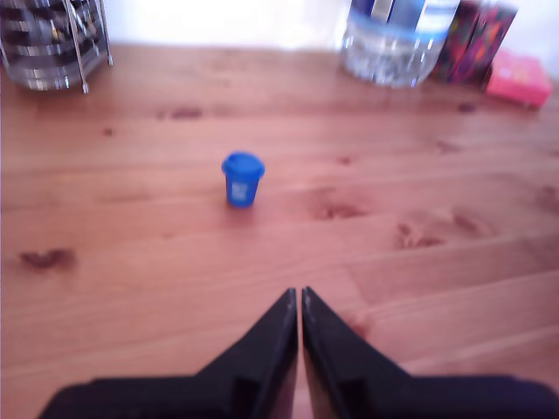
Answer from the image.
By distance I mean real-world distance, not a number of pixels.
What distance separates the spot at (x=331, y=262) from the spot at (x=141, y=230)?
The distance of the spot at (x=331, y=262) from the spot at (x=141, y=230) is about 15.6cm.

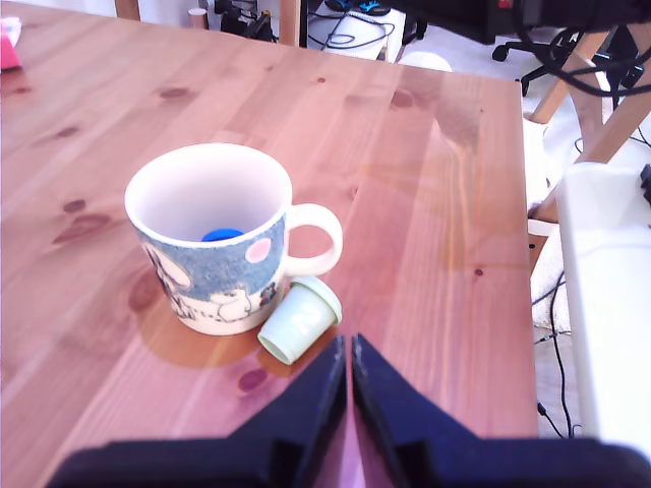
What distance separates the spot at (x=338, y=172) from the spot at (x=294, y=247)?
The distance of the spot at (x=338, y=172) from the spot at (x=294, y=247) is about 9.5cm.

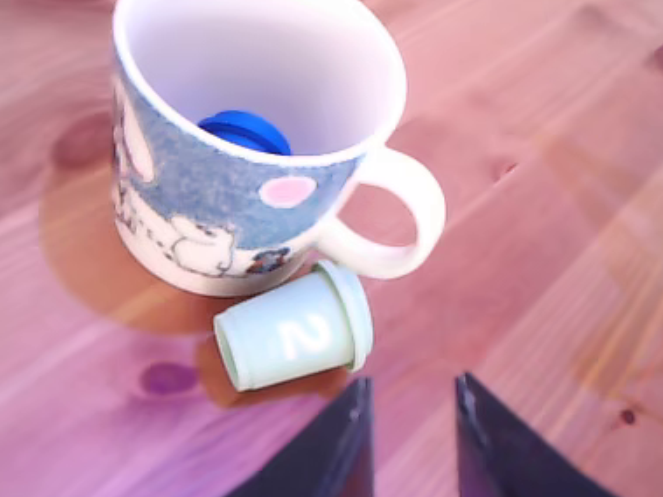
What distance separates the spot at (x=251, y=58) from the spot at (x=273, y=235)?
The distance of the spot at (x=251, y=58) from the spot at (x=273, y=235) is about 7.2cm.

